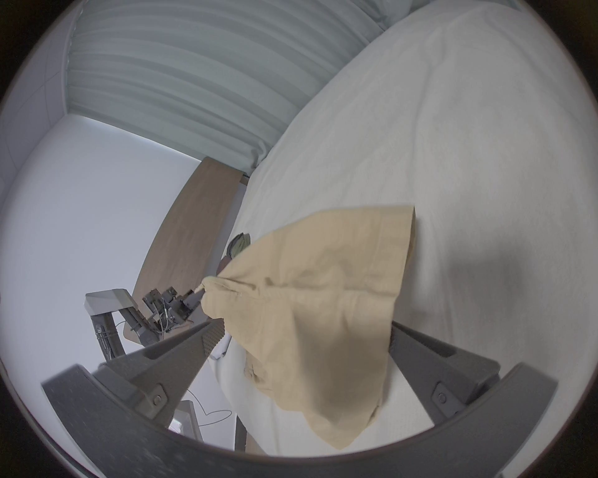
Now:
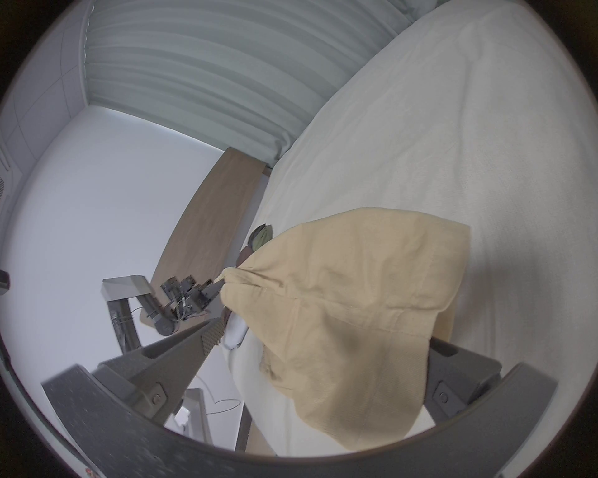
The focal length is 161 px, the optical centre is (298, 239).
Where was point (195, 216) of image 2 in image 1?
[174, 228]
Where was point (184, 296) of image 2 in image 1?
[166, 307]
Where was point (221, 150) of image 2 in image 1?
[198, 160]
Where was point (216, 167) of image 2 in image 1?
[193, 177]
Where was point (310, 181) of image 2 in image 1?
[283, 189]
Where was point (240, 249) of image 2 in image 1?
[220, 259]
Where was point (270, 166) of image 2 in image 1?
[247, 175]
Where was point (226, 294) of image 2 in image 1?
[206, 302]
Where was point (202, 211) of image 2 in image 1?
[180, 222]
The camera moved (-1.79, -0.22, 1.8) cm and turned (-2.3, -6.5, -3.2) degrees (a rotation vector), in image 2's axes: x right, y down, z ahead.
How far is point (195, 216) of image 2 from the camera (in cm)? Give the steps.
Match in image 1: (174, 228)
Lens distortion: too large to triangulate
Estimated depth: about 98.9 cm
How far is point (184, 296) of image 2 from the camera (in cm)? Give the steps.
Match in image 1: (166, 307)
Lens distortion: too large to triangulate
Estimated depth: about 35.3 cm
